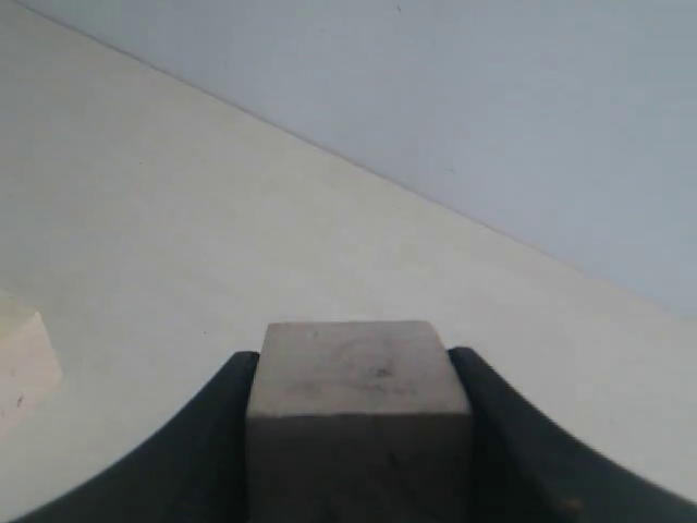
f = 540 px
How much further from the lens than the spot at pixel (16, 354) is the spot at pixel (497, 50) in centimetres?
12.9cm
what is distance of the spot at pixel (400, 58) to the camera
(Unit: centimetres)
46.4cm
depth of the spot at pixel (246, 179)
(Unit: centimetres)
51.0cm
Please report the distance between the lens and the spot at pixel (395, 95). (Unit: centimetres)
48.9cm
